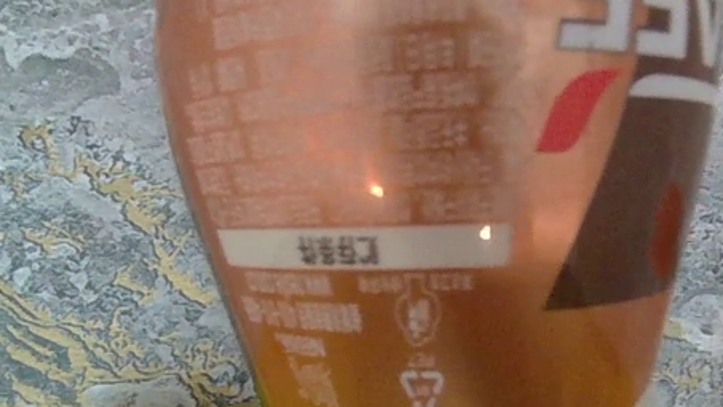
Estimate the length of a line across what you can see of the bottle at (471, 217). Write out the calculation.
Actual span ≈ 4.4 cm
Edge pixels: (195, 217), (688, 217)
Apparent span = 688 − 195 = 493 px
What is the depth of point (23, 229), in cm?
9.5
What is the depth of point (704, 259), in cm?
10.0
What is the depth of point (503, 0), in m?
0.045
